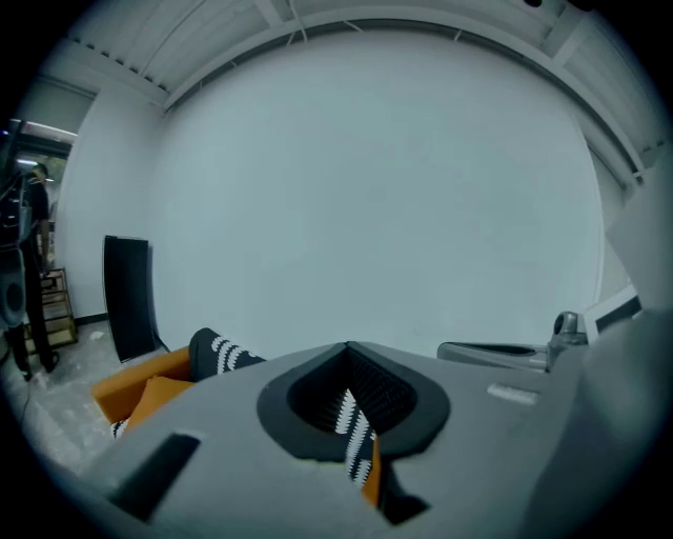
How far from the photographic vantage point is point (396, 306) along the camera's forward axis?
47.1 centimetres

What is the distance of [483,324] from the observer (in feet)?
1.314

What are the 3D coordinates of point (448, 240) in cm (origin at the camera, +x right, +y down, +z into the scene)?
(32.7, -8.6, 42.4)

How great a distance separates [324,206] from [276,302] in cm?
39.4

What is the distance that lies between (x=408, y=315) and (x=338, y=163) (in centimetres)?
55.7

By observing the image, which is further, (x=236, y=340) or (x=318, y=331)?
(x=236, y=340)

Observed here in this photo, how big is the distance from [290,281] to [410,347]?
0.468 metres

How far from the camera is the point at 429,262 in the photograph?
442 mm

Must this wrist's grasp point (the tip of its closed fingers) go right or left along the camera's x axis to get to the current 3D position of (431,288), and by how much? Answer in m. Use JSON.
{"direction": "right", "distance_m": 0.269}

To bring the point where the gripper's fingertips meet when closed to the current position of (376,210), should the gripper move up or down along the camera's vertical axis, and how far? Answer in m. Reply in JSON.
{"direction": "up", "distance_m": 0.237}

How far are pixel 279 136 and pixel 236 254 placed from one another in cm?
54.5

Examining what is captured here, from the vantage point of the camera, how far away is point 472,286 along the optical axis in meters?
0.409

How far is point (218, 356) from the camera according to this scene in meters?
0.585

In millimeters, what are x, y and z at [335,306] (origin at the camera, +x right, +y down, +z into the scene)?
(-15, 127, 517)

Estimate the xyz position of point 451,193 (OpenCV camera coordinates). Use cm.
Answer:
(34.8, -23.8, 41.1)

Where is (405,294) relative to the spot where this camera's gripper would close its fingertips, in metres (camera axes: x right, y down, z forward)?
(0.191, 0.025, 0.354)

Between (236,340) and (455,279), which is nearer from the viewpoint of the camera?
(455,279)

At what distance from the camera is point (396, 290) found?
0.469m

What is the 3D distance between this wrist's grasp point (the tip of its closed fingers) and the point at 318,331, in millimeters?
466

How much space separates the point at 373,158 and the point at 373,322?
54.4 centimetres

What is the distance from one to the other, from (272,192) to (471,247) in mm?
723

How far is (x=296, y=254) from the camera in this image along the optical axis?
544mm

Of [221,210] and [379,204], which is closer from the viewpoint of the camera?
[379,204]

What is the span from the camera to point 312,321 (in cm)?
53.9

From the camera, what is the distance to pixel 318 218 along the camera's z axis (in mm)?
518
